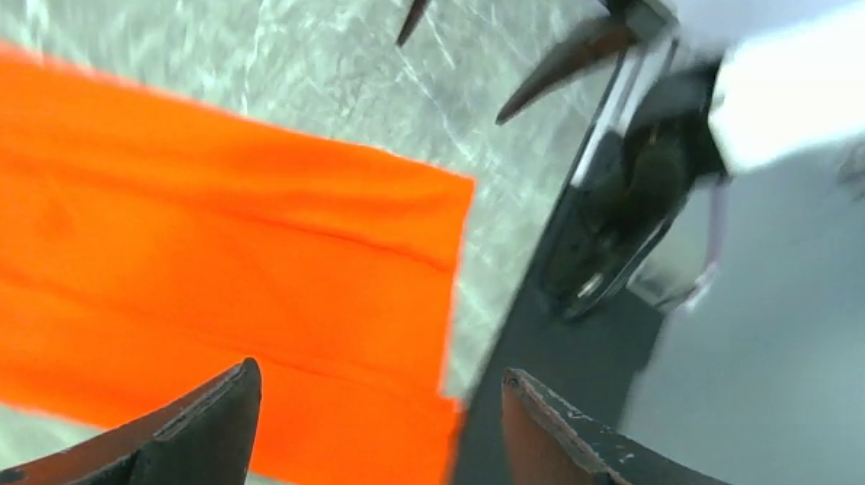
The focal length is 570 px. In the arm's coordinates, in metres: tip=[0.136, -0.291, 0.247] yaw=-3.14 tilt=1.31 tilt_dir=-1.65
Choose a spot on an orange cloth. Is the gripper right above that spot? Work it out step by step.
Orange cloth: at (140, 238)
Where the gripper would land: (283, 483)
Gap right in the picture: about -0.111 m
Gap up in the picture: about 0.152 m
Picture right, in the arm's axes = (cos(yaw), sin(yaw)) = (cos(-3.14), sin(-3.14)) = (-1.000, -0.002)
Picture up, in the arm's axes = (-sin(yaw), cos(yaw)) = (0.002, -1.000)
Move = gap right * picture right + gap up * picture up = -0.111 * (-1.000, -0.002) + 0.152 * (0.002, -1.000) = (0.111, -0.152) m
Target = tip + move = (0.136, -0.291) + (0.111, -0.152) = (0.247, -0.443) m
Distance to move = sqrt(0.111^2 + (-0.152)^2) = 0.188 m
Lined up (within 0.02 m)? 0.188 >= 0.02, so no
